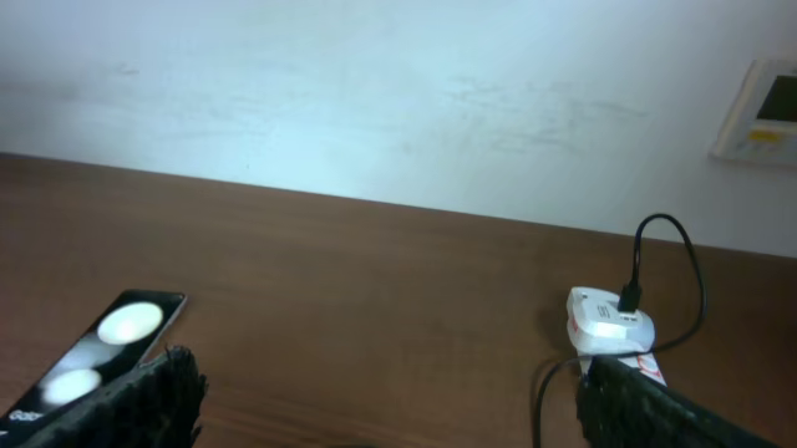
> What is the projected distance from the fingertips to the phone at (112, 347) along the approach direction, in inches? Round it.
9 in.
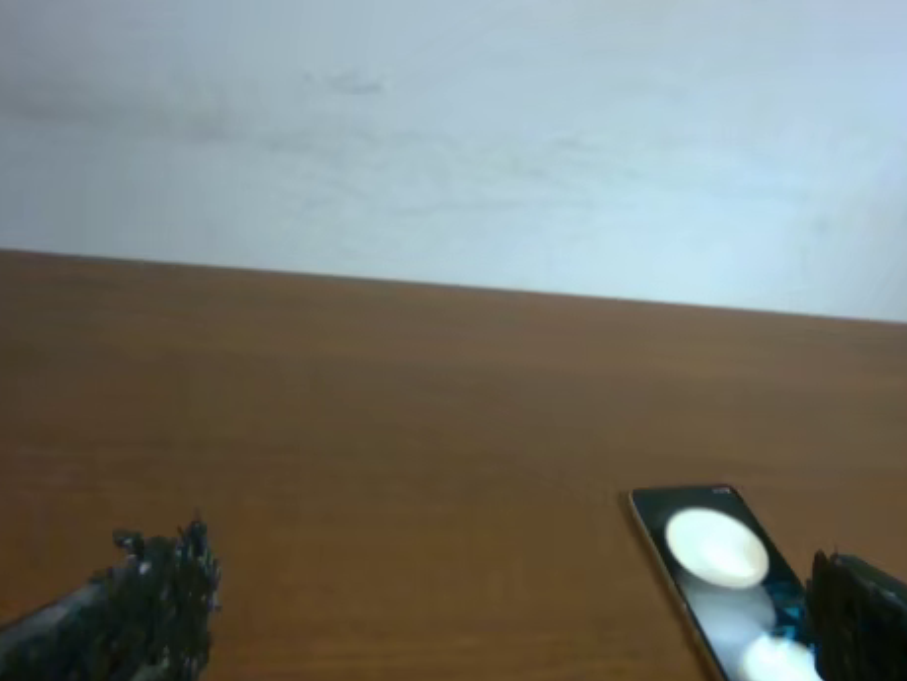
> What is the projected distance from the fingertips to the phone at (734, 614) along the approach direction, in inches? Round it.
6 in.
